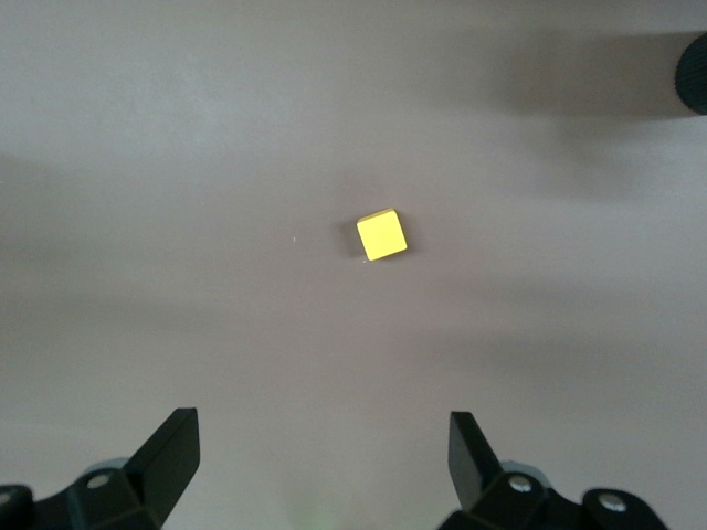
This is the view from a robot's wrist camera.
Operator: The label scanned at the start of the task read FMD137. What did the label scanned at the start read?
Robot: FMD137
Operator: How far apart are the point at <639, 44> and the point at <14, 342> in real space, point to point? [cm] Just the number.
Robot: 93.3
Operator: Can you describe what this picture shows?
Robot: A robot's gripper with two black fingers is facing a plain grey surface with a small yellow block on it, and part of a dark round object shows at the upper right.
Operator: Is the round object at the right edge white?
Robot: No, it's black.
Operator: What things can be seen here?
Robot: A small yellow block, part of a round black object, two black gripper fingers and a plain grey surface.
